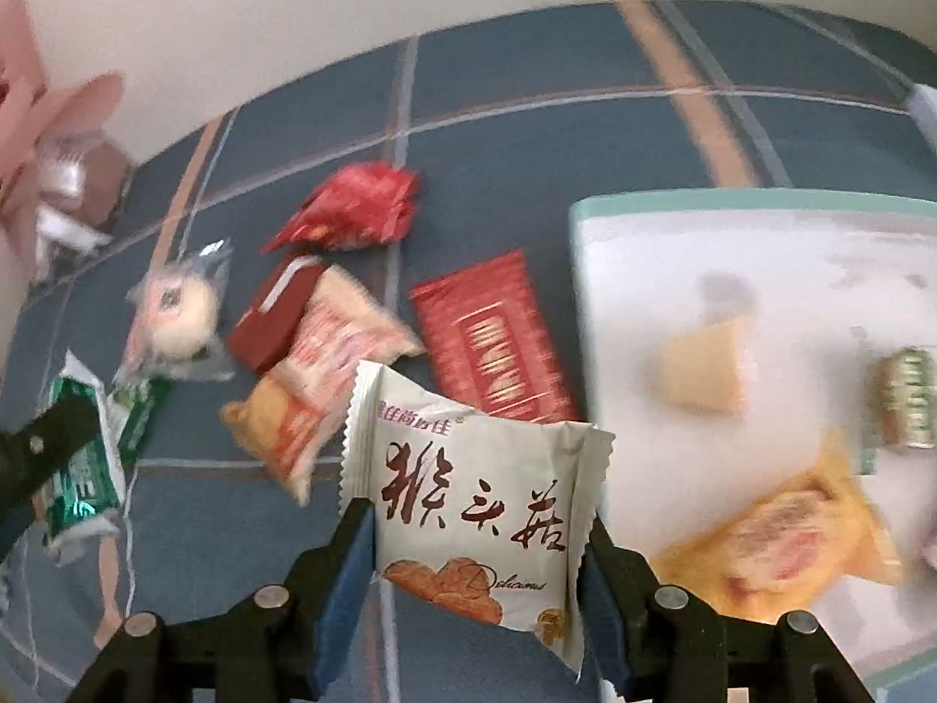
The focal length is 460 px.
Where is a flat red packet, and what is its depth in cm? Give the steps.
Position in the image: (494, 340)
Edges: (434, 372), (549, 333)
Size in pixels = √((549 - 434)² + (372 - 333)²) = 121 px
Physical size ≈ 5.5 cm
Distance from the camera = focal length × physical size / size in pixels = 460 × 5.5 / 121 = 20.9 cm
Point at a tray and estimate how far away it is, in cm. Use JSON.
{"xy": [795, 204], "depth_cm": 17.7}
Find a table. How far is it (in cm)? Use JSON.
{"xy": [531, 84], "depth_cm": 27.4}
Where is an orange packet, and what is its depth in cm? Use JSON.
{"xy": [787, 535], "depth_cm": 12.0}
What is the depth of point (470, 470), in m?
0.109
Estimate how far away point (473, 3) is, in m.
0.308
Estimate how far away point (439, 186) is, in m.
0.261
